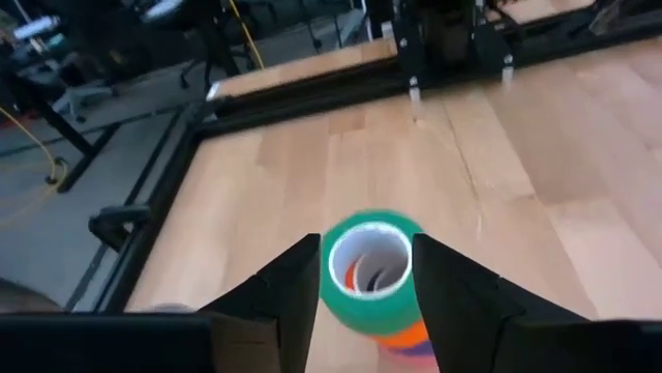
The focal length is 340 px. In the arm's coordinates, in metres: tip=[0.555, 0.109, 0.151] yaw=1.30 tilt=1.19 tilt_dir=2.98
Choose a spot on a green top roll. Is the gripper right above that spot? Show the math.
Green top roll: pixel (373, 271)
Where the gripper would land: (392, 321)
Error right in the image: about -0.007 m
Error up in the image: about 0.034 m
Image right, in the arm's axes = (cos(yaw), sin(yaw)) = (cos(1.30), sin(1.30)) = (0.267, 0.964)
Image up, in the arm's axes = (-sin(yaw), cos(yaw)) = (-0.964, 0.267)
Move = error right * image right + error up * image up = -0.007 * (0.267, 0.964) + 0.034 * (-0.964, 0.267) = (-0.035, 0.002) m
Target = tip + move = (0.555, 0.109) + (-0.035, 0.002) = (0.520, 0.111) m
Distance to move = sqrt((-0.035)^2 + 0.002^2) = 0.035 m
Lined up (within 0.02 m)? 0.035 >= 0.02, so no
